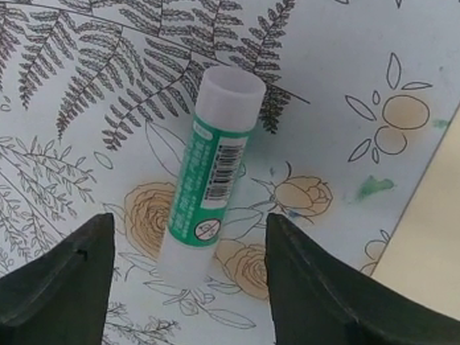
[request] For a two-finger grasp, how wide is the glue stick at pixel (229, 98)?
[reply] Close to 1.7 cm.
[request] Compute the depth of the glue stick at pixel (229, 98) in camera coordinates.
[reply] The camera is 15.2 cm from the glue stick at pixel (229, 98).
